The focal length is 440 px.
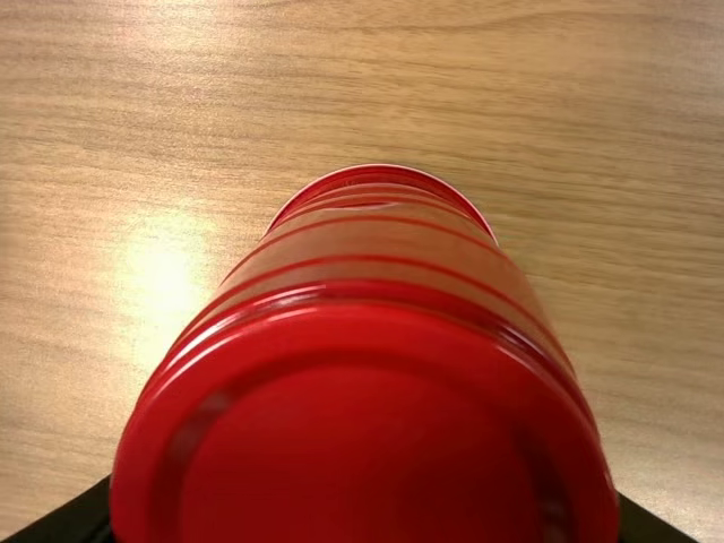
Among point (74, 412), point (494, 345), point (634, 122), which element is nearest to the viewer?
point (494, 345)

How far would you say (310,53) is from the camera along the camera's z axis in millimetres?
147

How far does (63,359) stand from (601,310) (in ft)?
0.687

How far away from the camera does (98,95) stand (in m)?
0.154

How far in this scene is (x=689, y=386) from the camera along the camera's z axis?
164mm

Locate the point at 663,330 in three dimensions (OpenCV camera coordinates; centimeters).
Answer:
(11.4, 2.1, 16.0)

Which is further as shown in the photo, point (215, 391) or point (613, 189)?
point (613, 189)

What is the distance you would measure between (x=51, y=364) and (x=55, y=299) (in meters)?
0.028

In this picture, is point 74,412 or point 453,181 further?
point 74,412

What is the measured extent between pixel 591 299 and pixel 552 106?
70mm

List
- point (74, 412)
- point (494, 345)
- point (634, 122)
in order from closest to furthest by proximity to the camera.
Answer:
point (494, 345) < point (634, 122) < point (74, 412)

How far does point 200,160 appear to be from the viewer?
0.514 ft

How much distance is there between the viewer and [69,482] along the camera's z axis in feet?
0.614

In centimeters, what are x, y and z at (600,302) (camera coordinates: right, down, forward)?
(9.0, 1.1, 15.9)

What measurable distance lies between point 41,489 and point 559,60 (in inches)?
10.46

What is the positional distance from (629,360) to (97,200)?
20.7 centimetres

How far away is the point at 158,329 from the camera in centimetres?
17.1

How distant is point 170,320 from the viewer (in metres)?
0.170

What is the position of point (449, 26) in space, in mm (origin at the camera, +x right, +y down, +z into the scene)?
(31, -81, 143)

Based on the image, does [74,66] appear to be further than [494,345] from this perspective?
Yes

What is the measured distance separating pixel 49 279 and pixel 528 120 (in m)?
0.187

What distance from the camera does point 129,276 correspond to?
167 mm

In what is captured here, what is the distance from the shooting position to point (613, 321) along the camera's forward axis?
16.1cm
